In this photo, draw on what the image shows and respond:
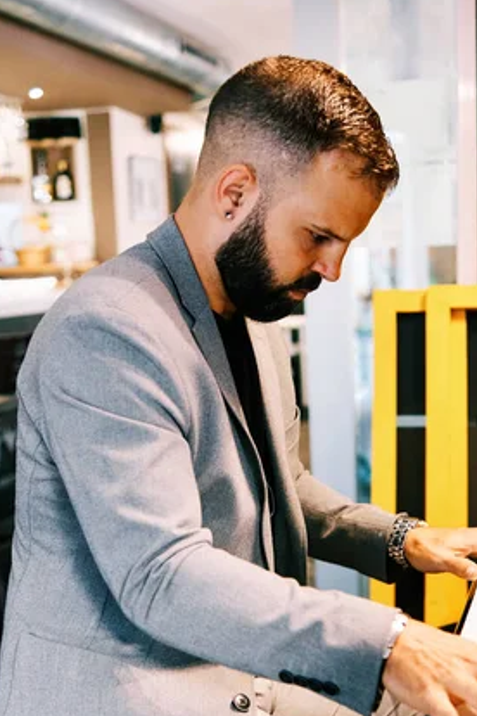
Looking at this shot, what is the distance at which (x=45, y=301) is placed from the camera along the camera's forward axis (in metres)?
6.12

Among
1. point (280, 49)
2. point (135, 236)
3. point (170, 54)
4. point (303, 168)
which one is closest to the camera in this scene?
point (303, 168)

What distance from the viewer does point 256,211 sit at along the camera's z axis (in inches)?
54.6

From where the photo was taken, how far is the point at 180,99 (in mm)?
10805

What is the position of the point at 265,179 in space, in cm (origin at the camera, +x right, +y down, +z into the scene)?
(4, -26, 137)

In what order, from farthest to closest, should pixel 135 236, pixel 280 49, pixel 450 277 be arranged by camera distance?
pixel 135 236, pixel 280 49, pixel 450 277

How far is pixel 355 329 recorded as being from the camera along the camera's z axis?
123 inches

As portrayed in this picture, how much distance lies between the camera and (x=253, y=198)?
1.39 m

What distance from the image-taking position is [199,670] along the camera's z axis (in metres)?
1.31

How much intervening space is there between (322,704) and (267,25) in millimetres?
7566

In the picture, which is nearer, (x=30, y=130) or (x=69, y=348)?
(x=69, y=348)

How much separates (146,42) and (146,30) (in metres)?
0.10

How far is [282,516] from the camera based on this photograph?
1.59m

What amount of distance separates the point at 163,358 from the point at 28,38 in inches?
260

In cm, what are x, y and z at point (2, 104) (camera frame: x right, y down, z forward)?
(-230, -246, 930)

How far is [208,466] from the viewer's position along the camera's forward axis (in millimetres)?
1358

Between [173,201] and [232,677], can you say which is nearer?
[232,677]

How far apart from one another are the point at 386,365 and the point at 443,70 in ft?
3.10

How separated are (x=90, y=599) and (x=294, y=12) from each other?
2.34 metres

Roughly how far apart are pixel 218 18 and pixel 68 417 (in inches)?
292

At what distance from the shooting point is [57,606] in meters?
1.27

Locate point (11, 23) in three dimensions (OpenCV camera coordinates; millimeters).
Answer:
(-1620, -2378, 6845)

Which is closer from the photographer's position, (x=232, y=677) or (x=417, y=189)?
(x=232, y=677)
